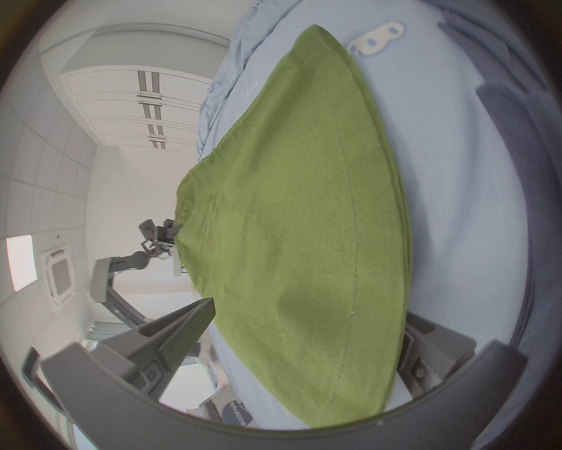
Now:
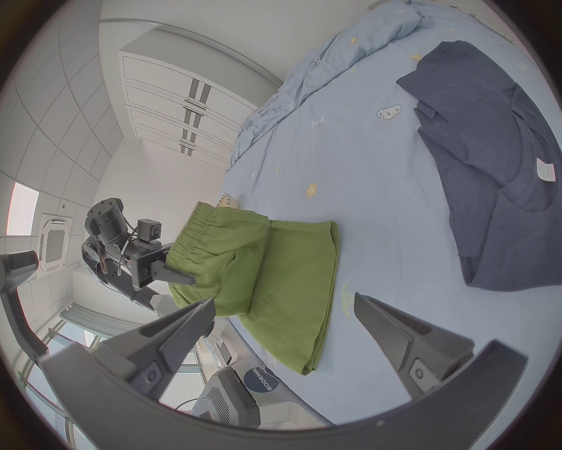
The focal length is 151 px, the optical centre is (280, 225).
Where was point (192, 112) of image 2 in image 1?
[150, 105]
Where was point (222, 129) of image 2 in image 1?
[186, 114]
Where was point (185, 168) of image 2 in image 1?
[164, 162]
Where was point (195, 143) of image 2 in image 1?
[164, 135]
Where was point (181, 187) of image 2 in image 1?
[165, 183]
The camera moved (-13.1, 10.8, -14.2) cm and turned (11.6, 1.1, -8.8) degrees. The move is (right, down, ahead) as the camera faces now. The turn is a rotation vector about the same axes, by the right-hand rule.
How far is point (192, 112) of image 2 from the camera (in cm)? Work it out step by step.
In image 1: (150, 105)
Lens distortion: too large to triangulate
Depth ~ 124.4 cm
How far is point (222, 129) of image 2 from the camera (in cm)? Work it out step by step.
In image 1: (186, 114)
Lens distortion: too large to triangulate
Depth ~ 149.4 cm
